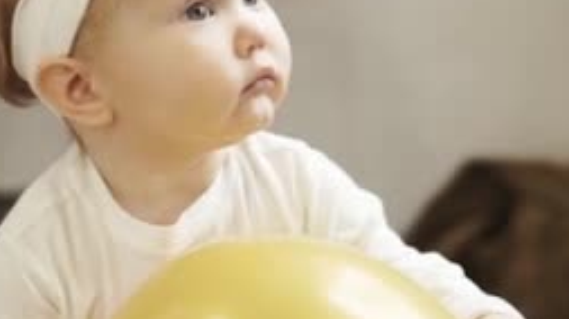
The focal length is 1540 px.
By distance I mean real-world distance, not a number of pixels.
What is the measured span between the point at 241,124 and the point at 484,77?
3.61ft

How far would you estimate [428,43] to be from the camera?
6.33ft

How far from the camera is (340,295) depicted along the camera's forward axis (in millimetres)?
786

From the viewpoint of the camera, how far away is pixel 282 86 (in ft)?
2.86

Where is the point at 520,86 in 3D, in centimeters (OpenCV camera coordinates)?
(29, -9, 190)

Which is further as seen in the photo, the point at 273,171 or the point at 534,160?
the point at 534,160

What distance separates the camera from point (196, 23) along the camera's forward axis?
84 centimetres

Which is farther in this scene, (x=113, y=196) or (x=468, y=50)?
(x=468, y=50)

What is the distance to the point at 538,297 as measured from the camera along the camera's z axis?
1.72m

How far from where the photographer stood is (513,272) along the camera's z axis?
1.74 metres

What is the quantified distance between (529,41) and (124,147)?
1.06m

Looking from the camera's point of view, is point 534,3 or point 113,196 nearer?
point 113,196

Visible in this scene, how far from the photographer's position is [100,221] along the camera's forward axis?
2.99 feet

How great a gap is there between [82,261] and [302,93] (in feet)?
3.69

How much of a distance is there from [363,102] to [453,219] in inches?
8.5

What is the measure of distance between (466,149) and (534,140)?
90 mm

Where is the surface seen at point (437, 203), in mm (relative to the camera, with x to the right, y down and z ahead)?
(188, 54, 1898)

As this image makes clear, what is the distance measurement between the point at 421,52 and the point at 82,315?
1094 millimetres

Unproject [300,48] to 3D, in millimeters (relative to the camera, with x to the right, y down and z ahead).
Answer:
(20, -144, 1998)

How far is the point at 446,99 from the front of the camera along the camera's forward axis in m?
1.95

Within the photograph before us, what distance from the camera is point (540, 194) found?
70.7 inches
